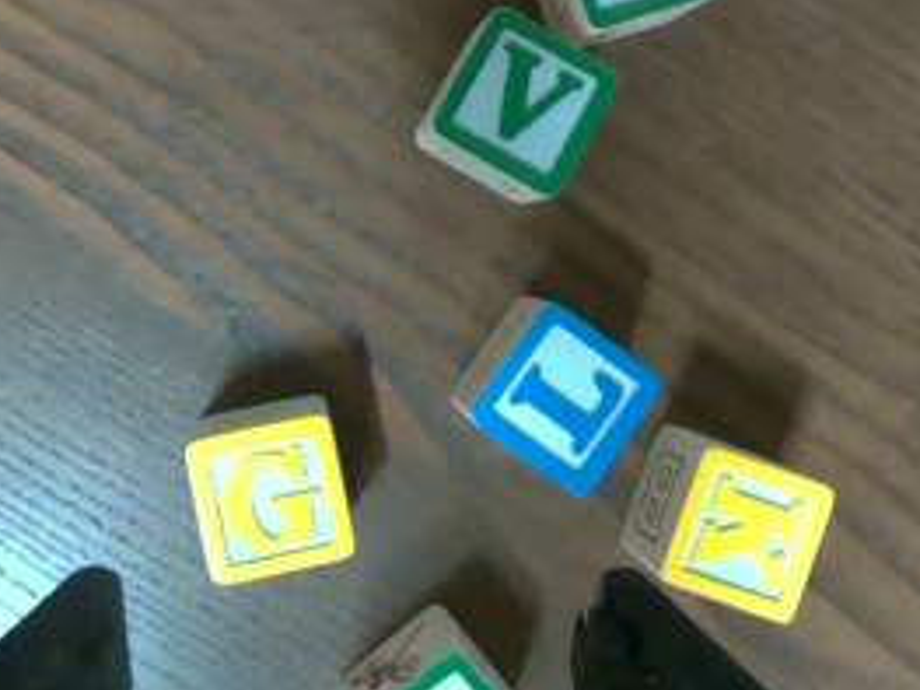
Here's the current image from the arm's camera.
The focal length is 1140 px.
How wide must the gripper open to fit around the yellow cube at (x=260, y=453)?
Options: 1.8 cm | 3.0 cm
3.0 cm
What depth would a depth sensor at the camera report for the yellow cube at (x=260, y=453)?
Options: 23.0 cm | 43.3 cm
23.0 cm
